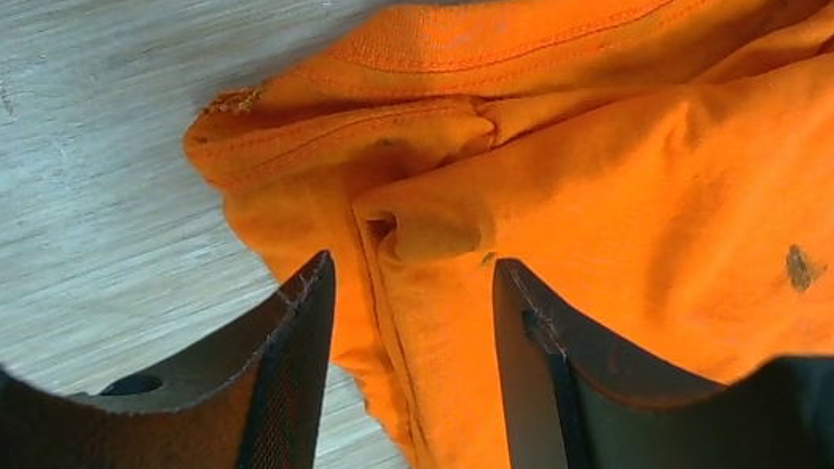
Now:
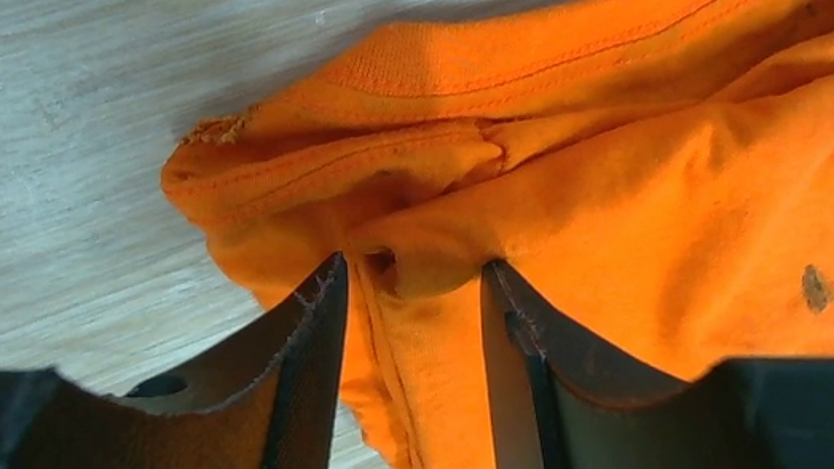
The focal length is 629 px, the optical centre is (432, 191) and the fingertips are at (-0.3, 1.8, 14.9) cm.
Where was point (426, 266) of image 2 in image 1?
[424, 232]
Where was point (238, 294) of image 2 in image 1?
[250, 261]
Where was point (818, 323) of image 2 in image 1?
[802, 301]
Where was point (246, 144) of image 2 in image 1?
[260, 114]
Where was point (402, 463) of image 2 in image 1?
[403, 436]
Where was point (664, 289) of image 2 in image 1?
[648, 262]
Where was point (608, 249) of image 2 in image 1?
[593, 219]
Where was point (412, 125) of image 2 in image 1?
[411, 100]
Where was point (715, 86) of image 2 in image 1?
[694, 72]
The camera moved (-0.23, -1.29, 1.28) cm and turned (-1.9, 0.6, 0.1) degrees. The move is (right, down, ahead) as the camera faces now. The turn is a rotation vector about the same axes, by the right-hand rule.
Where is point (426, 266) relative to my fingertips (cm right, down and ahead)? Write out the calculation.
In image 1: (424, 232)
Lens distortion: small
Without the rotation = (424, 232) rotated by (1.9, -0.6, -0.1) degrees = (417, 211)
Shift in y = 211 - 266 = -55 px
Pixels from centre = 211 - 191 = 20 px
Depth = (focal length * move down - pixels from centre * move ahead) / shift = (629 * (-1.29) - 20 * 1.28) / (-55) = (-811.41 - 25.6) / (-55) = -837.01 / (-55) = 15.2 cm
Right of the camera = (x - centre x) * depth / focal length = (426 - 432) * 15.2 / 629 = -0.1 cm
Down from the camera = (y - centre y) * depth / focal length = (266 - 191) * 15.2 / 629 = 1.8 cm
From the fingertips = (right, down, depth) - fingertips = (-0.1, 1.8, 15.2) - (-0.3, 1.8, 14.9) = (0.2, 0.0, 0.3) cm
Is that point where the fingertips would close? yes
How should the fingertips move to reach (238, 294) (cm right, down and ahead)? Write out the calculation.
In image 1: (250, 261)
Lens distortion: small
Without the rotation = (250, 261) rotated by (1.9, -0.6, -0.1) degrees = (244, 240)
Shift in y = 240 - 294 = -54 px
Pixels from centre = 240 - 191 = 49 px
Depth = (focal length * move down - pixels from centre * move ahead) / shift = (629 * (-1.29) - 49 * 1.28) / (-54) = (-811.41 - 62.72) / (-54) = -874.13 / (-54) = 16.2 cm
Right of the camera = (x - centre x) * depth / focal length = (238 - 432) * 16.2 / 629 = -5.0 cm
Down from the camera = (y - centre y) * depth / focal length = (294 - 191) * 16.2 / 629 = 2.7 cm
From the fingertips = (right, down, depth) - fingertips = (-5.0, 2.7, 16.2) - (-0.3, 1.8, 14.9) = (-4.7, 0.9, 1.3) cm
Is that point where the fingertips would close? maybe
